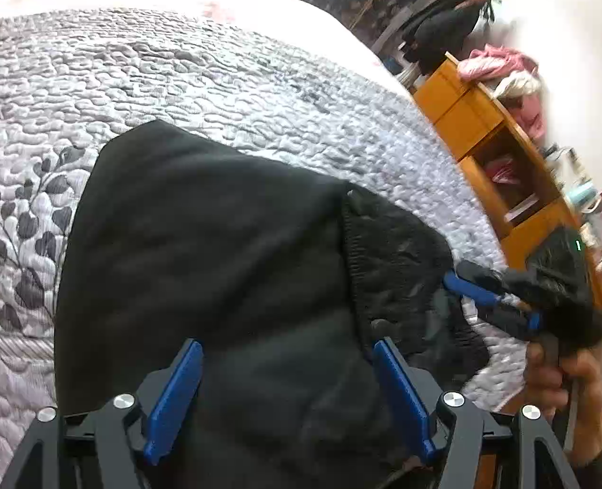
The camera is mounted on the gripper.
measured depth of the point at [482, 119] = 1.57 metres.
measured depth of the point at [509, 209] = 1.56 metres.
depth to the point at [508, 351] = 0.40 metres.
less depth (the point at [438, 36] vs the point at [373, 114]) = The point at [373, 114].
